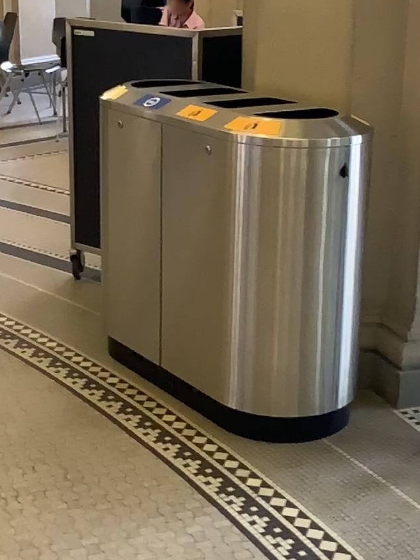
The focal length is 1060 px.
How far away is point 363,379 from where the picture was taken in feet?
12.3

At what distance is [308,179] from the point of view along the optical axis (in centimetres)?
310

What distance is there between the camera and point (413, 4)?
3.46m

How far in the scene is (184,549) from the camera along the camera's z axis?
2795mm

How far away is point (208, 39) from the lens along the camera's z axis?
13.6ft

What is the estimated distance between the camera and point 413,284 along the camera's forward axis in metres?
3.62

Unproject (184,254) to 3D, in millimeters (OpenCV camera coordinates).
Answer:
(-85, -84, 3442)

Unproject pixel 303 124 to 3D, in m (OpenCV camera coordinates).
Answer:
(0.28, -0.47, 3.16)

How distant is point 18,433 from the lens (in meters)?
3.42

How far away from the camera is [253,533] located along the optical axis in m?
2.86

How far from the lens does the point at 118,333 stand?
400 centimetres
